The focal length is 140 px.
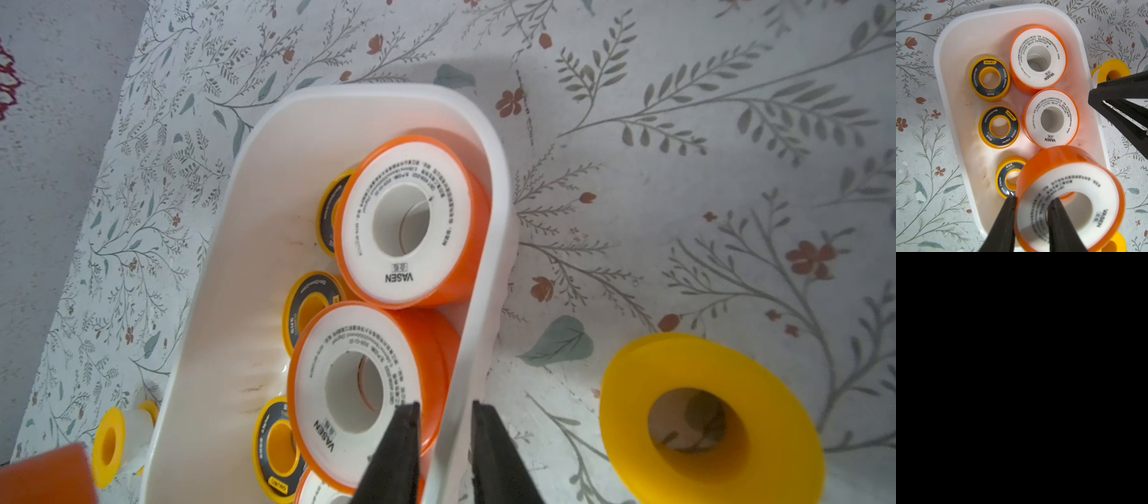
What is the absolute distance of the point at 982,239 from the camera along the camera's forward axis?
22.1cm

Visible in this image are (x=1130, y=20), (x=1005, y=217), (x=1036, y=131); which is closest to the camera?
(x=1005, y=217)

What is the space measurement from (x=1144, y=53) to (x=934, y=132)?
37.5 cm

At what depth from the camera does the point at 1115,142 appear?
0.766ft

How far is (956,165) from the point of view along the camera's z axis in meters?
0.218

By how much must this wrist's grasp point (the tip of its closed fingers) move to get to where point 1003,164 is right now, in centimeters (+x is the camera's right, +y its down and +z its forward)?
(-3.5, 0.1, 11.1)

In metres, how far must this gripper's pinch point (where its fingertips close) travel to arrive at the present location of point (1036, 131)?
0.093

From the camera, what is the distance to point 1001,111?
8.00 inches

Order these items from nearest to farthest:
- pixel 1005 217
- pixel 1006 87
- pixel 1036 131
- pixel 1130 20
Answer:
pixel 1005 217, pixel 1036 131, pixel 1006 87, pixel 1130 20

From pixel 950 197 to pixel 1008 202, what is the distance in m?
0.170

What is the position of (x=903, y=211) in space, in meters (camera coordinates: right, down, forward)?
(-0.163, 0.112, 0.215)

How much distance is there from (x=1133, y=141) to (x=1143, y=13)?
10.48 inches

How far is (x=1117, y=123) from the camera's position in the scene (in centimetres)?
12.9

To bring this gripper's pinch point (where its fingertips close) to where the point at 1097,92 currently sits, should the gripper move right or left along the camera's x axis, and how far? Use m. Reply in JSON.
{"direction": "right", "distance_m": 0.069}

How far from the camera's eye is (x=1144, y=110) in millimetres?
127

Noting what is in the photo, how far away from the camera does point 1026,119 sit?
177 mm

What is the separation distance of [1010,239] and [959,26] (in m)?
0.187

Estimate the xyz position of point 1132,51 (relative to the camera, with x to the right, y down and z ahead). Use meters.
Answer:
(0.199, -0.125, 0.234)

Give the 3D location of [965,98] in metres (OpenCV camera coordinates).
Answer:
(-0.078, -0.036, 0.209)

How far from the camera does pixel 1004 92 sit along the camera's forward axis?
0.205m

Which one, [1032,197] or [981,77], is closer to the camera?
[1032,197]

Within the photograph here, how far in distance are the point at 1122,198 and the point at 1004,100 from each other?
182mm

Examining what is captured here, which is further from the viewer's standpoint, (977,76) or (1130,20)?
(1130,20)

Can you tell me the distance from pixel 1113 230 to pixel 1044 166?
0.065 metres

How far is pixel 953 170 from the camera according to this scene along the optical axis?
218 millimetres

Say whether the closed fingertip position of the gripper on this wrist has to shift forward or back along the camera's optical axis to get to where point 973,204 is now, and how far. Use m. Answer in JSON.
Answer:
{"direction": "forward", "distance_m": 0.057}
